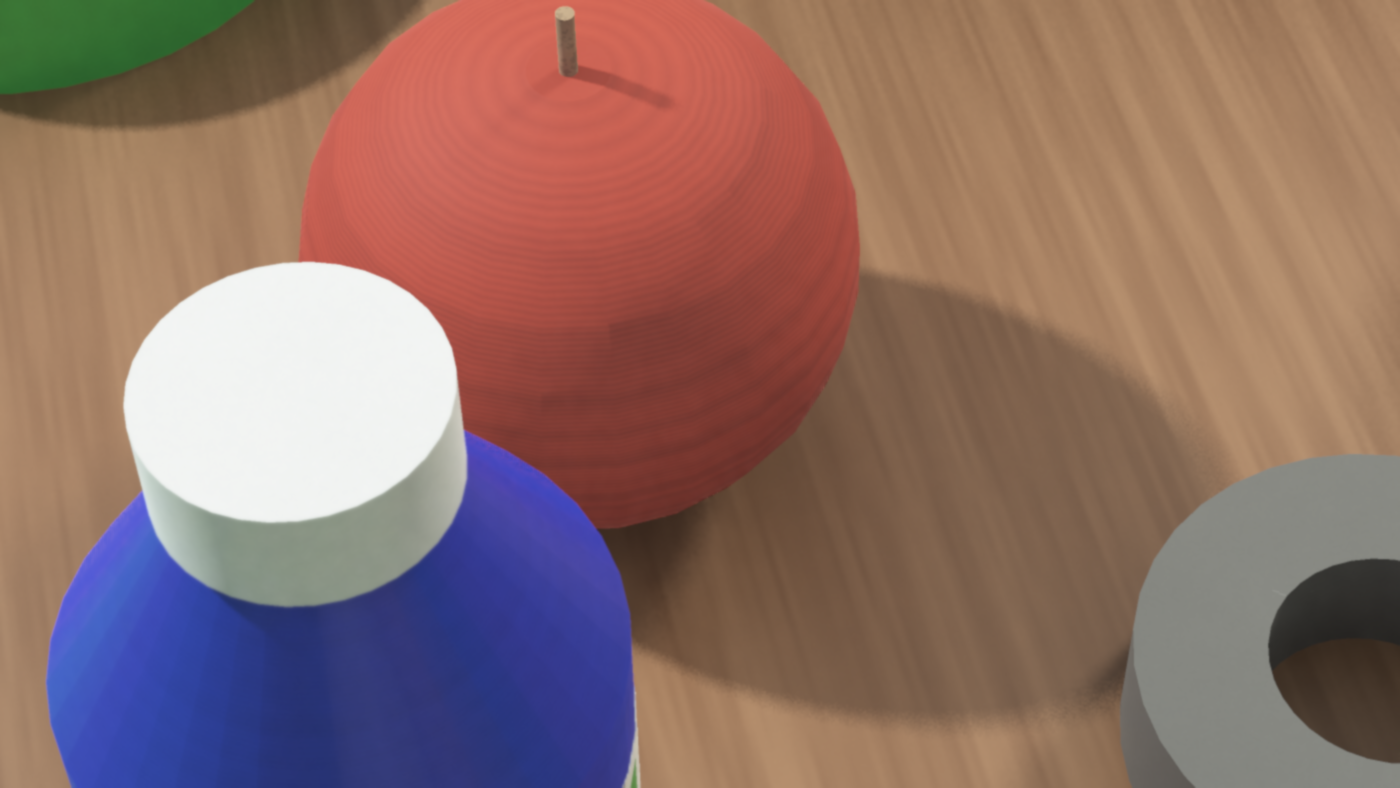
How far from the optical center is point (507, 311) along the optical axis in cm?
38.8

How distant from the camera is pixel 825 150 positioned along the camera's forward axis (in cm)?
41.1

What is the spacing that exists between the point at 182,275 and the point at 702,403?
0.358ft

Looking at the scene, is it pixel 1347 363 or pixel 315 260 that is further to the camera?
pixel 1347 363

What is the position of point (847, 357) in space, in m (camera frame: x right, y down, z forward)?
(0.022, -0.005, 0.458)

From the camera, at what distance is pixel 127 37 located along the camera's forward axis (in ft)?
1.612

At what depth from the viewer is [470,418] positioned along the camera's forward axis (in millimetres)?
396

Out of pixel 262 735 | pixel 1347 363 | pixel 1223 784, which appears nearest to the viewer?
pixel 262 735

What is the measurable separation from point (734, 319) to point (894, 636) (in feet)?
0.192

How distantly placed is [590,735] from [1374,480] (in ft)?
0.514

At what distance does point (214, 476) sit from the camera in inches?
10.71

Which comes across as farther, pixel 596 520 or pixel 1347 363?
pixel 1347 363

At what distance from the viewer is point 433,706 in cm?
28.9

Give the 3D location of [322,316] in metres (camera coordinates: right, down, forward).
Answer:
(-0.035, -0.007, 0.283)

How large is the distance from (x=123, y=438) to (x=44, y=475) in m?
0.013

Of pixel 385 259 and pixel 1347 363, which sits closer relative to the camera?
pixel 385 259

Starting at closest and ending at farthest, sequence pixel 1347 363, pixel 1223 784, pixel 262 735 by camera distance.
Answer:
1. pixel 262 735
2. pixel 1223 784
3. pixel 1347 363

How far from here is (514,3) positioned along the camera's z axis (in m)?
0.408

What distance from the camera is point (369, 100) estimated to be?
1.333ft

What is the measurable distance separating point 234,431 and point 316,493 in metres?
0.011

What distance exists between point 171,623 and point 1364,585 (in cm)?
18.9

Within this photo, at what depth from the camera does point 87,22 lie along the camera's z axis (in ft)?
1.593

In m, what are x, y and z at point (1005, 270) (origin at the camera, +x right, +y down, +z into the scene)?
(0.046, -0.019, 0.468)
